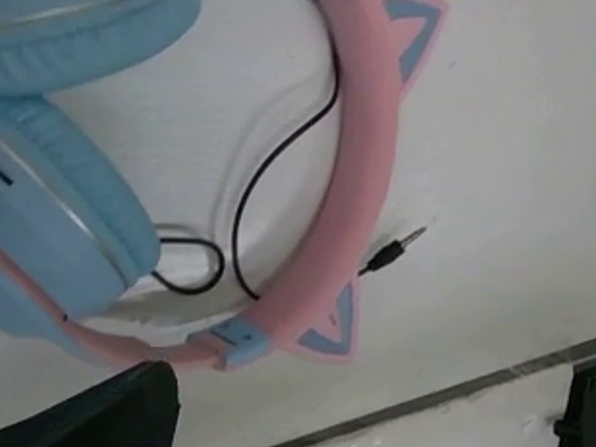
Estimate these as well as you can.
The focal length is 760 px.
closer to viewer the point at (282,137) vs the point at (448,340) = point at (282,137)
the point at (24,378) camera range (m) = 0.299
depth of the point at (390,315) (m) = 0.401
